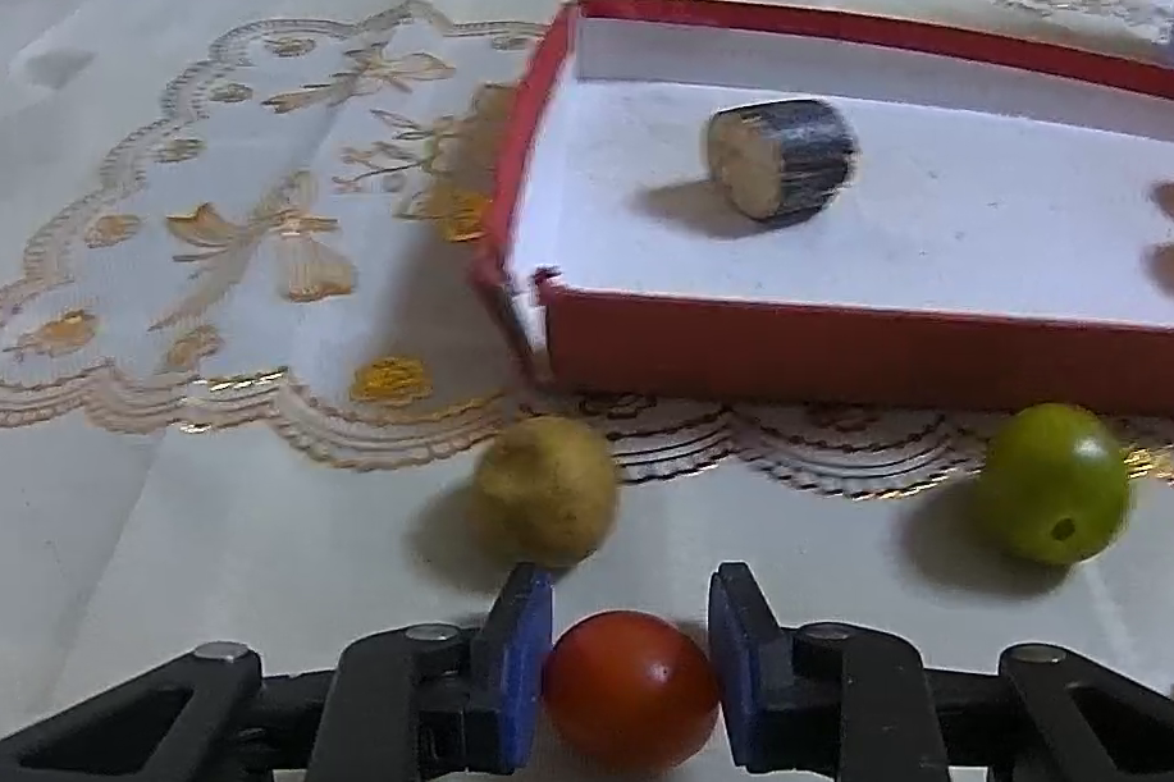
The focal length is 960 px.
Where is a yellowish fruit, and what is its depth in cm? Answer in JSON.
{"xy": [543, 489], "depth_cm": 17.4}
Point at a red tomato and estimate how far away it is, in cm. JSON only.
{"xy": [629, 691], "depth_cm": 13.2}
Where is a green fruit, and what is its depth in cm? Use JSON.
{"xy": [1051, 483], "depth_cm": 17.9}
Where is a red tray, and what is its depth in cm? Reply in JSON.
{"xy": [1010, 367], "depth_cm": 21.3}
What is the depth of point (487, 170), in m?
0.308
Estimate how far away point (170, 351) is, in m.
0.229
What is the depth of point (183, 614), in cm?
16.5
